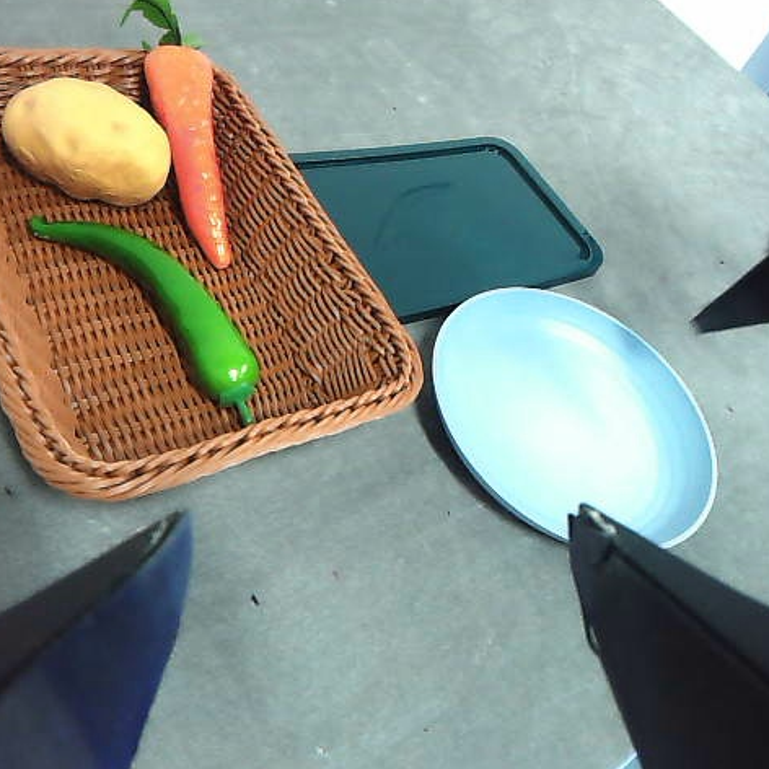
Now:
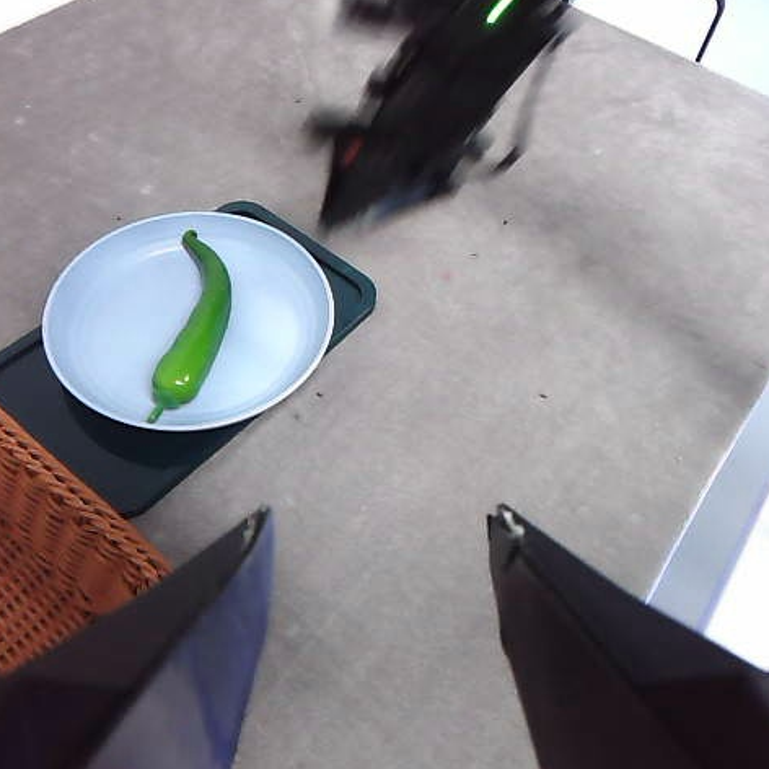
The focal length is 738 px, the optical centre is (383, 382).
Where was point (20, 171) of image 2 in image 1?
[321, 37]
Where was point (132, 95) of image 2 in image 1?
[427, 27]
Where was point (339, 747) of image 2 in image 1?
[491, 595]
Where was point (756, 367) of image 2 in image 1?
out of view
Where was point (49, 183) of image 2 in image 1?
[343, 56]
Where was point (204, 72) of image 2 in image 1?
[490, 39]
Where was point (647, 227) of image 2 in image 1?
out of view
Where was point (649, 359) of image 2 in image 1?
out of view
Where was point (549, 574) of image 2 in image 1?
on the gripper
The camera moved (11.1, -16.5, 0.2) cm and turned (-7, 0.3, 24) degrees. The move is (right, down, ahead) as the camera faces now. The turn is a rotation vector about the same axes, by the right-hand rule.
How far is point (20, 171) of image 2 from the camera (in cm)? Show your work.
Same point in image 1: (321, 37)
Lens distortion: small
Corrected for the turn = (321, 37) rotated by (7, -0.3, -24) degrees = (150, -17)
Parallax in y = -17 - 171 = -188 px
Pixels from centre = -17 - 382 = -399 px
Depth = (focal length * move down - pixels from centre * move ahead) / parallax = (738 * (-16.5) - (-399) * 0.2) / (-188) = (-12177 - (-79.8)) / (-188) = -12097.2 / (-188) = 64.3 cm
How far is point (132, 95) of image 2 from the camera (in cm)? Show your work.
Same point in image 1: (427, 27)
Lens distortion: small
Corrected for the turn = (427, 27) rotated by (7, -0.3, -24) degrees = (248, -74)
Parallax in y = -74 - 95 = -169 px
Pixels from centre = -74 - 382 = -456 px
Depth = (focal length * move down - pixels from centre * move ahead) / parallax = (738 * (-16.5) - (-456) * 0.2) / (-169) = (-12177 - (-91.2)) / (-169) = -12085.8 / (-169) = 71.5 cm
